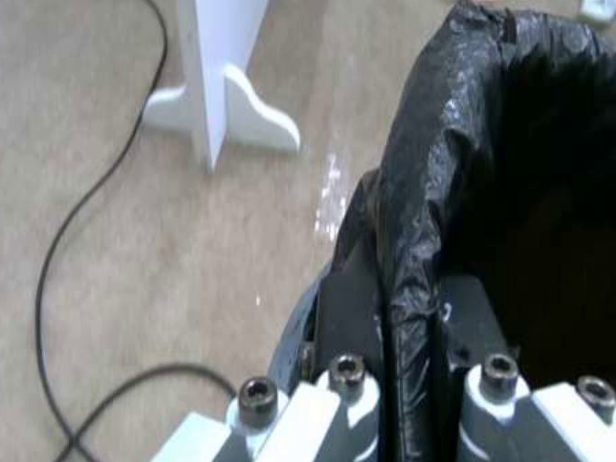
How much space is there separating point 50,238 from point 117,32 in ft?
1.48

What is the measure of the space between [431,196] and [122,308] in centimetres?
61.7

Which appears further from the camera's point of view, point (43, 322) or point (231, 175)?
point (231, 175)

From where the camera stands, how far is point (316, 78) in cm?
97.8

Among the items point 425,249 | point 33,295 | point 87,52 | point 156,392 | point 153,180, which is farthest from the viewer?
point 87,52

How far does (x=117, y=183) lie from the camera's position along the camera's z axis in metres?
0.78

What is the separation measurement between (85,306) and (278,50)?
0.59m

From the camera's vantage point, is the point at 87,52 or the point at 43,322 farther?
the point at 87,52

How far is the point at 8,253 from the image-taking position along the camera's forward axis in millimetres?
684

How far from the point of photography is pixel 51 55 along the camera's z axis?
3.139 feet

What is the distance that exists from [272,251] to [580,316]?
550 mm

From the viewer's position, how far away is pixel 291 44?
1044mm

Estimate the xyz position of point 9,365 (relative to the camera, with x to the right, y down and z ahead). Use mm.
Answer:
(-372, 128, 590)

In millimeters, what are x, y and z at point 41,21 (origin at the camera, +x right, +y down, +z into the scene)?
(-556, -329, 1019)

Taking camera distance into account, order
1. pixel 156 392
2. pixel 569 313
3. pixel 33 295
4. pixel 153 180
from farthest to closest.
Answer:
pixel 153 180 → pixel 33 295 → pixel 156 392 → pixel 569 313

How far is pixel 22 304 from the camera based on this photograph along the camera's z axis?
639 mm

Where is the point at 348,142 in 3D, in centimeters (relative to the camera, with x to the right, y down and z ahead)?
(8.2, -12.8, 87.4)

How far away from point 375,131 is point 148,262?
1.532 ft

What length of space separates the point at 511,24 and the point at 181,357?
55.6cm

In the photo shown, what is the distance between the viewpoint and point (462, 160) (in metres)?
0.11

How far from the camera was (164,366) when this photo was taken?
600 millimetres

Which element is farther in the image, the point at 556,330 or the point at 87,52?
the point at 87,52

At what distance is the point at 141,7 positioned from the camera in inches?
42.42
